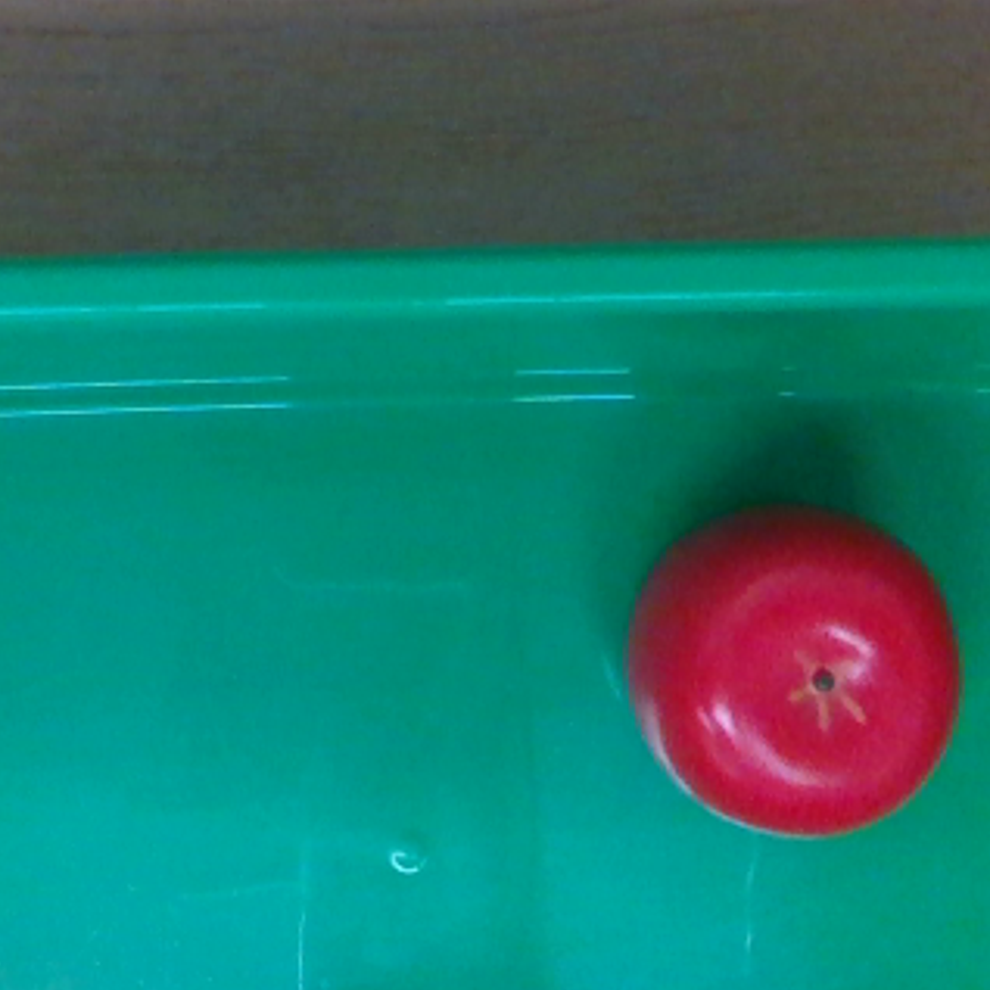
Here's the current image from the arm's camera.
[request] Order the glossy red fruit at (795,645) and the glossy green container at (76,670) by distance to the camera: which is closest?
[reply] the glossy red fruit
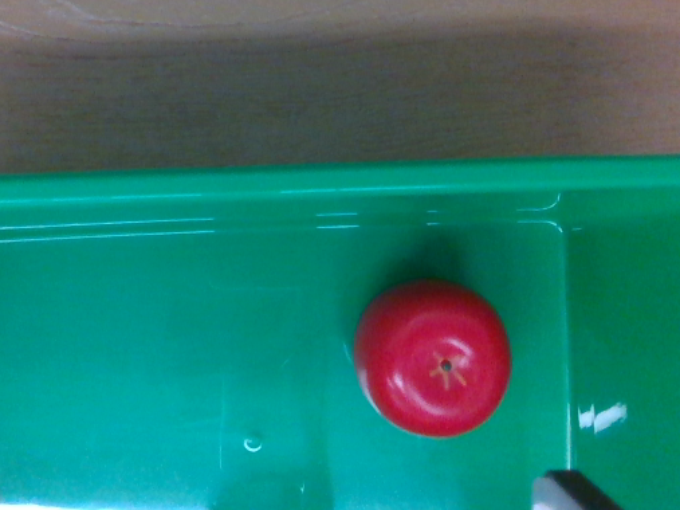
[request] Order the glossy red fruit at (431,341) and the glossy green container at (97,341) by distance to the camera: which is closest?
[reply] the glossy red fruit
